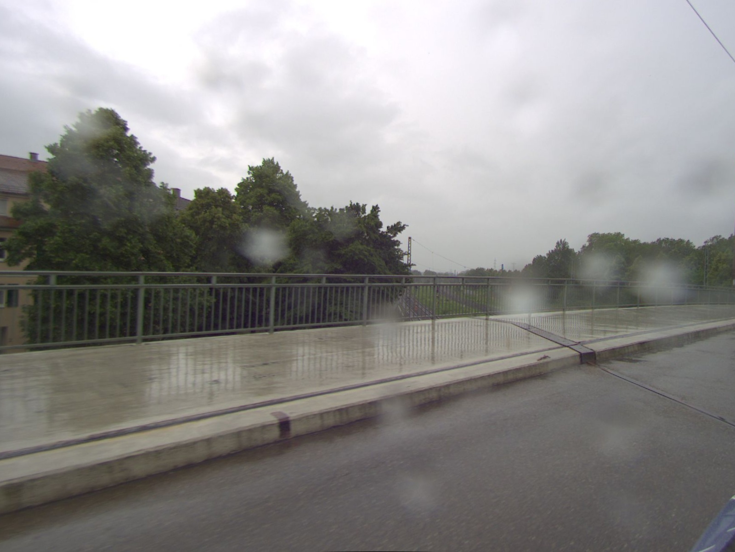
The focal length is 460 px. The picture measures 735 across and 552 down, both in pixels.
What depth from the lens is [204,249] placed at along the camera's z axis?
37409 millimetres

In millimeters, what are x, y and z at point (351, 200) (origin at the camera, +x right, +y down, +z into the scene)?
(-1327, -5976, 37760)

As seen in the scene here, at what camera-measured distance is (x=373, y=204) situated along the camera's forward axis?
1468 inches

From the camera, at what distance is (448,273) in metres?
12.5

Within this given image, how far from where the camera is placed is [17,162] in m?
38.4

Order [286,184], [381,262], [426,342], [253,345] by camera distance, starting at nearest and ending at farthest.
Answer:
[253,345] → [426,342] → [381,262] → [286,184]

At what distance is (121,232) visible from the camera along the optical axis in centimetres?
2652

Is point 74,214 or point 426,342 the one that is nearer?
point 426,342

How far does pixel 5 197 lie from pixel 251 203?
787 inches

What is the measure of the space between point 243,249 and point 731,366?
37.8 meters

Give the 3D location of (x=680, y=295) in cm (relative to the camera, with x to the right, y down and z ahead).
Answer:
(1739, 105, 2487)

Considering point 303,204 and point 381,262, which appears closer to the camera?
point 381,262

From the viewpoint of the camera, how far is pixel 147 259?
1130 inches

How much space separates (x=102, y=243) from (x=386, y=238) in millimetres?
21026

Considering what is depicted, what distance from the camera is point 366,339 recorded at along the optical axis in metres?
8.51

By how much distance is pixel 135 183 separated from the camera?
27494mm

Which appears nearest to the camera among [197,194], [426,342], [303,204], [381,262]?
[426,342]

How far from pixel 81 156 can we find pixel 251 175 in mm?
22933

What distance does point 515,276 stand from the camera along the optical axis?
47.8 ft

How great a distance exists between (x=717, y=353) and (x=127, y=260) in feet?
91.5

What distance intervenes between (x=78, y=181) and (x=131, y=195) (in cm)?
283

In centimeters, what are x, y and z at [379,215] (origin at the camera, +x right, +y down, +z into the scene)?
(97, -471, 3712)

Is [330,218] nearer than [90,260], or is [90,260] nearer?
[90,260]
